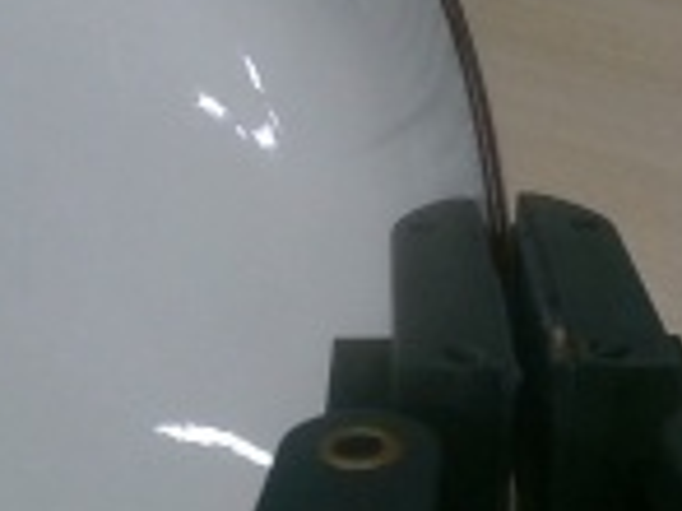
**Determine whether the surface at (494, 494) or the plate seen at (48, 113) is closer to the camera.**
surface at (494, 494)

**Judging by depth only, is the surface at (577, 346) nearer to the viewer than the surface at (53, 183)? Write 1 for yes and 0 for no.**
1

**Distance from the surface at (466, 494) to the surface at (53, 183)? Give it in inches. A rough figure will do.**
5

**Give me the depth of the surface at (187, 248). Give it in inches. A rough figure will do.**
7

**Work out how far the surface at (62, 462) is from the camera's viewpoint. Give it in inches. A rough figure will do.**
7

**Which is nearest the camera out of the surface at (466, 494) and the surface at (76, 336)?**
surface at (466, 494)

